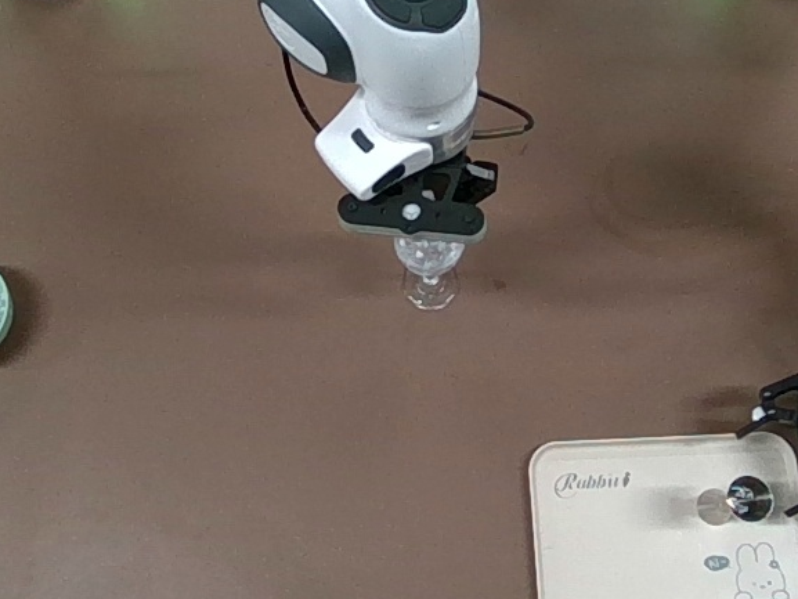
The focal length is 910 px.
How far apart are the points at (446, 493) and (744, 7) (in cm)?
78.3
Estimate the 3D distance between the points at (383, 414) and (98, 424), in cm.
33.8
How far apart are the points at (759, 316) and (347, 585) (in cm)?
58.4
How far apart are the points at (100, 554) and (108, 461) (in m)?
0.104
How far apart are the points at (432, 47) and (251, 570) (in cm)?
67.7
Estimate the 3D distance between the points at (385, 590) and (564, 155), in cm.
58.1
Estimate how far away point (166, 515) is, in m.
1.046
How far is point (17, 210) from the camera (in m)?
1.183
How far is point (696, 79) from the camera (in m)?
1.226
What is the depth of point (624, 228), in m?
1.151
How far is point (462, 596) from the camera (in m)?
1.006
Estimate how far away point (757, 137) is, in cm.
119.6
